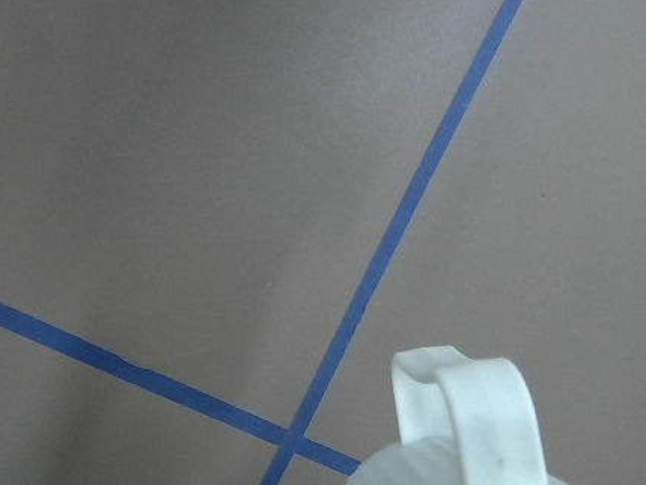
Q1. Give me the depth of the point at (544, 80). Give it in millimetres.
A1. Approximately 399 millimetres.

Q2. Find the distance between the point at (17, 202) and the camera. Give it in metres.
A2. I'd estimate 0.309 metres.

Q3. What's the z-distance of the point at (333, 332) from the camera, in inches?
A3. Roughly 14.6 inches.

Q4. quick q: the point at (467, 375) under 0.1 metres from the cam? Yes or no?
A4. No

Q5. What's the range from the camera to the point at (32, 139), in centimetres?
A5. That's 30.9 centimetres.

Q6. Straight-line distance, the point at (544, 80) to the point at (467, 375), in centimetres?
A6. Around 28.0 centimetres, point to point.

